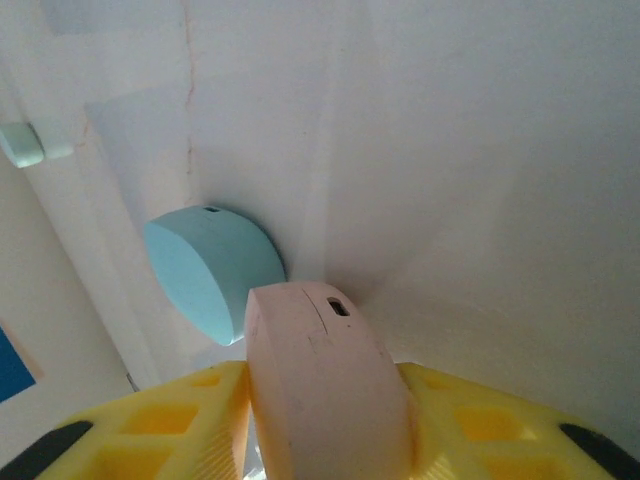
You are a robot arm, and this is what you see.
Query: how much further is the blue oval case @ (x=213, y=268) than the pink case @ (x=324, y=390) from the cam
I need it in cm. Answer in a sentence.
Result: Along the depth axis, the blue oval case @ (x=213, y=268) lies beyond the pink case @ (x=324, y=390) by 4.1 cm.
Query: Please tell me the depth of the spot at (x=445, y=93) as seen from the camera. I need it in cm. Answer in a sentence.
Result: The depth of the spot at (x=445, y=93) is 6.2 cm.
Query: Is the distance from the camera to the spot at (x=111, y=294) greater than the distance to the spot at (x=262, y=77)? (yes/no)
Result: Yes.
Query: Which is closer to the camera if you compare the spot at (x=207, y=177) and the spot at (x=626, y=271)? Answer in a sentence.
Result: Between the spot at (x=207, y=177) and the spot at (x=626, y=271), the one that comes first in depth is the spot at (x=626, y=271).
